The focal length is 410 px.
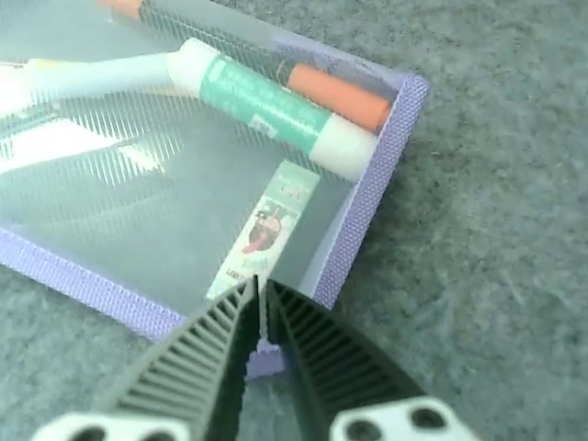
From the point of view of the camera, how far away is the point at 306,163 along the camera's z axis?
168 mm

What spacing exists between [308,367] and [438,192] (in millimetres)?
110

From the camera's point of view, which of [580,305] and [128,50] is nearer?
[580,305]

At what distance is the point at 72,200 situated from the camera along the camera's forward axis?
16.5 centimetres

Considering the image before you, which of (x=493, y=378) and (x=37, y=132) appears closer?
(x=493, y=378)

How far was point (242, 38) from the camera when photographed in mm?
195

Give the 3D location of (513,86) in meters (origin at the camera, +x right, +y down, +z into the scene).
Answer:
(0.103, -0.063, 0.194)

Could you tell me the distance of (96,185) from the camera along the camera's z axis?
16.8cm

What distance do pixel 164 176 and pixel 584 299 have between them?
0.570 ft

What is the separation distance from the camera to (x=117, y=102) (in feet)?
0.593

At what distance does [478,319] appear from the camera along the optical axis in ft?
0.517

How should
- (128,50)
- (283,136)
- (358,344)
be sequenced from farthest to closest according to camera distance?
(128,50) → (283,136) → (358,344)

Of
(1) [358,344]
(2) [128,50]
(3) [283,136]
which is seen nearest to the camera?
(1) [358,344]

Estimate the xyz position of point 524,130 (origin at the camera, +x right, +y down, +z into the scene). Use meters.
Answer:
(0.103, -0.040, 0.186)

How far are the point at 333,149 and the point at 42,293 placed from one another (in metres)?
0.120

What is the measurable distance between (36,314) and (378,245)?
0.426 feet

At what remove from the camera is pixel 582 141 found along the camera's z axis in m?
0.186

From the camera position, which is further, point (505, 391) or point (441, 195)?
point (441, 195)

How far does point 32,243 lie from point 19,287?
0.078 feet

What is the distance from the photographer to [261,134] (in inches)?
7.02

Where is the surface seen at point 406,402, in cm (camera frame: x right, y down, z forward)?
(2.1, 3.4, 7.7)

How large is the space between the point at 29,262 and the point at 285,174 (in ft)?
0.308

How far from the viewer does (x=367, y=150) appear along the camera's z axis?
154 mm
